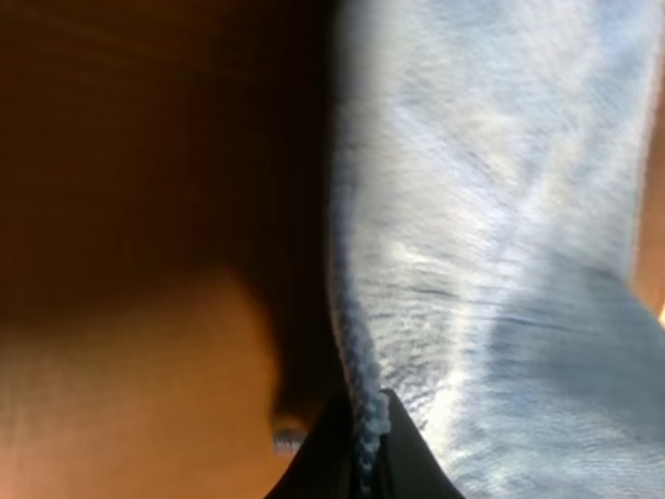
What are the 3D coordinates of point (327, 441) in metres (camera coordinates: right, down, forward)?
(-0.001, 0.030, 0.070)

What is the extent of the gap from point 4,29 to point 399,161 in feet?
0.311

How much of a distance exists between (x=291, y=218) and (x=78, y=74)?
5.7 centimetres

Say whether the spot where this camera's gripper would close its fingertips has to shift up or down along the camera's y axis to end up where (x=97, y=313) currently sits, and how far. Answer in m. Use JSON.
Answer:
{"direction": "up", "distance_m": 0.021}

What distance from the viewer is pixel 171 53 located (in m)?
0.087

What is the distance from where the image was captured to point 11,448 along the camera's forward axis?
0.294ft

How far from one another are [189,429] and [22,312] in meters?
0.052

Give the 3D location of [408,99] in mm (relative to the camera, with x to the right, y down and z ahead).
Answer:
(22, -43, 129)

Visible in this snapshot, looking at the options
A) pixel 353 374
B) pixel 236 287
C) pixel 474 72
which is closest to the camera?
pixel 353 374

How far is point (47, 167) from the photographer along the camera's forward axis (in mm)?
79

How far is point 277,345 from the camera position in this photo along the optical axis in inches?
5.13

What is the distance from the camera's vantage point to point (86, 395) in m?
0.096

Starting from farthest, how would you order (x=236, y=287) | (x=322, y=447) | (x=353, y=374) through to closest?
(x=236, y=287) → (x=353, y=374) → (x=322, y=447)

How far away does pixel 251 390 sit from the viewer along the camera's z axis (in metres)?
0.128

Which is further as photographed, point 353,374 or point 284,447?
point 284,447

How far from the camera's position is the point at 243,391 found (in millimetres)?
126

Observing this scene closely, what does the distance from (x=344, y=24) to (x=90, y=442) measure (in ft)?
0.371

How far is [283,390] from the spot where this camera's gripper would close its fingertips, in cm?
4.7

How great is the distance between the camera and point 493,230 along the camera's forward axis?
178 mm

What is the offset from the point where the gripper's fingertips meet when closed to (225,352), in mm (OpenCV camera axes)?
(-32, -7, 23)

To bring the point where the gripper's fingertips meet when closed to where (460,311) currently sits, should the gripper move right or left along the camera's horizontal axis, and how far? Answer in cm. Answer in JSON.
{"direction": "right", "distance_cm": 4.6}

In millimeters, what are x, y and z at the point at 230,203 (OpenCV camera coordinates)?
(-23, -11, 106)

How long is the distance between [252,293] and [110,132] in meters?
0.051

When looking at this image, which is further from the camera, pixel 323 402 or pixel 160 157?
pixel 323 402

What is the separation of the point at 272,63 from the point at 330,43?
0.057 ft

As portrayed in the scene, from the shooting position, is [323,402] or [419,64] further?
[323,402]

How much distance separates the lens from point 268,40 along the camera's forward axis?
10.0 centimetres
